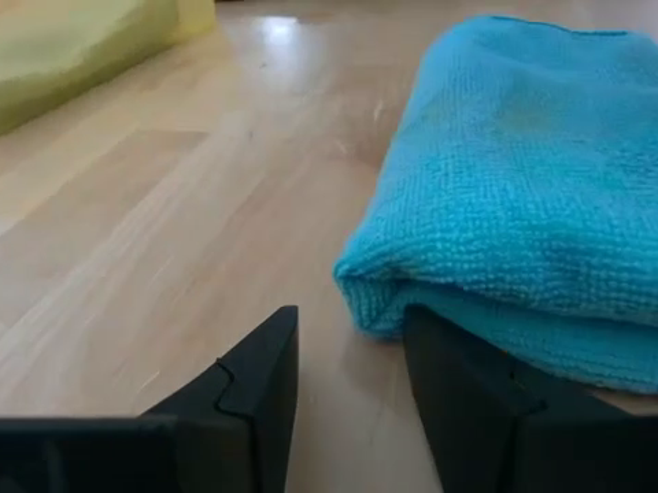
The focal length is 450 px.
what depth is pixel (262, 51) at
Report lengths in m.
Approx. 0.329m.
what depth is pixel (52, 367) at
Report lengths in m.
Approx. 0.122m.
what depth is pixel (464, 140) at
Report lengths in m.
Approx. 0.118m.
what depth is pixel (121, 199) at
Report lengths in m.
Approx. 0.189m.
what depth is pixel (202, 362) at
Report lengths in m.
Approx. 0.119m.
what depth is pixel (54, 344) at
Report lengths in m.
Approx. 0.129m.
